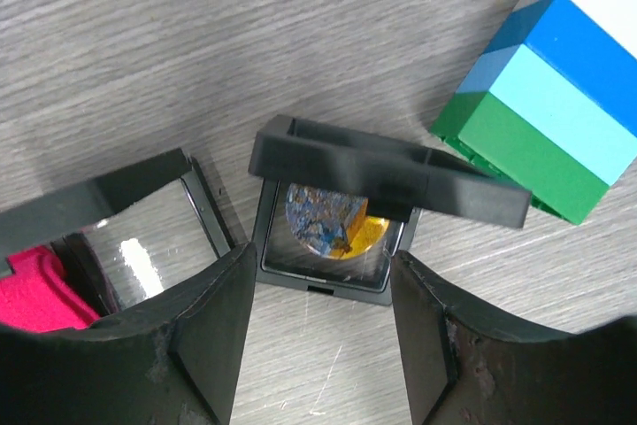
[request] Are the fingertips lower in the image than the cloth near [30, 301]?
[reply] No.
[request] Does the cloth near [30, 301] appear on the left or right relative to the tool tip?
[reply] Should be left.
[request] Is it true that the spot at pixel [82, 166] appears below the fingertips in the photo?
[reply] No.
